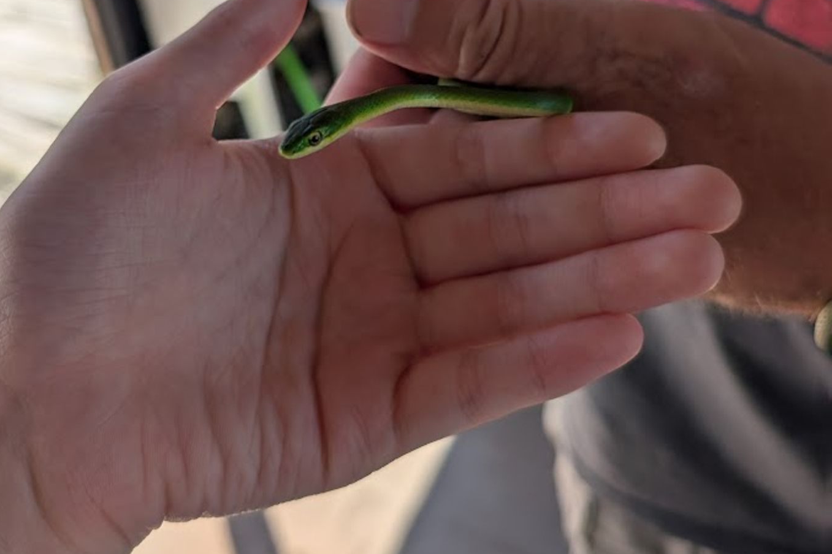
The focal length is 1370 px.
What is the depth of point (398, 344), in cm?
29.6
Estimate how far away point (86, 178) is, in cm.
28.7
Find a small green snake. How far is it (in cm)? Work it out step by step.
Location: (419, 99)
Endpoints: (289, 129), (566, 92)
Span in the image = sqrt((566 - 289)^2 + (129 - 92)^2) = 279 px
Actual span ≈ 6.3 cm
Distance = focal length * actual span / span in the image = 1370 * 6.3 / 279 = 30.9 cm
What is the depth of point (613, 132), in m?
0.292
